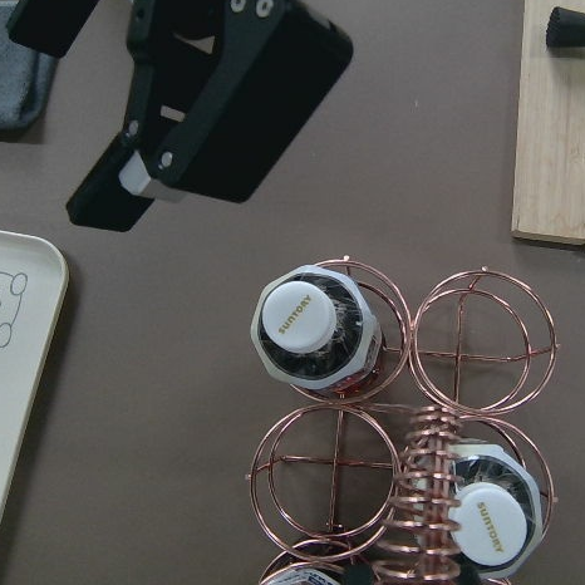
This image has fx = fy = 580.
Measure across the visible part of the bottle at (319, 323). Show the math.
Physical size ≈ 5.8 cm
Opposite edges: (304, 387), (333, 271)
Apparent size = √((333 - 304)² + (387 - 271)²) = 120 px
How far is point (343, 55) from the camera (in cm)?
15.0
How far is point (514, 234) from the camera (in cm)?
47.9
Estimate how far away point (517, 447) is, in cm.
44.6
